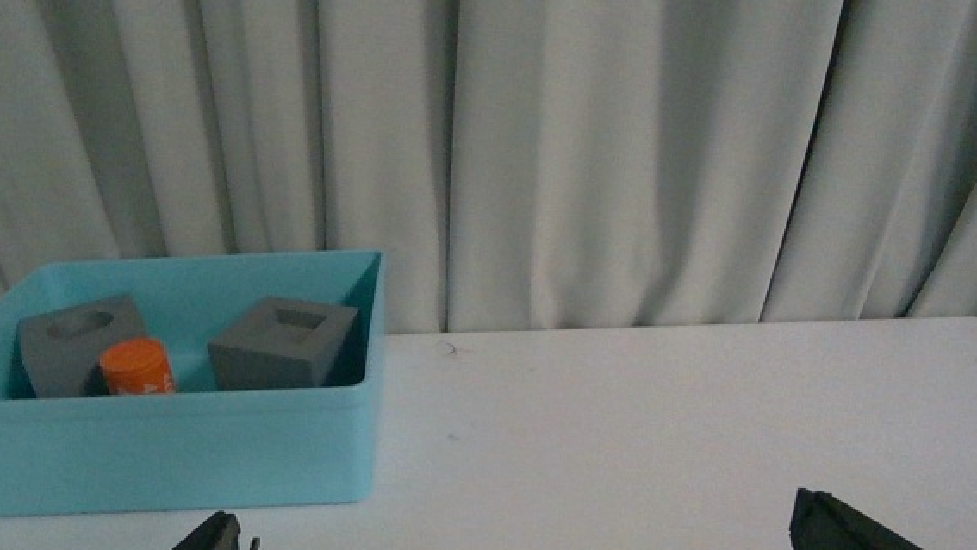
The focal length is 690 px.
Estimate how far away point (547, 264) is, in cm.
67.4
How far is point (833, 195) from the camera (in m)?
0.618
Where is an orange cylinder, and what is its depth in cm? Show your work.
Position in the image: (136, 366)
Edges: (99, 365), (169, 365)
Apparent span = 169 - 99 = 70 px
Real span ~ 4.8 cm
Depth = focal length * real span / apparent span = 690 * 4.8 / 70 = 47.3 cm
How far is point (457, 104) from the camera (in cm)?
58.0
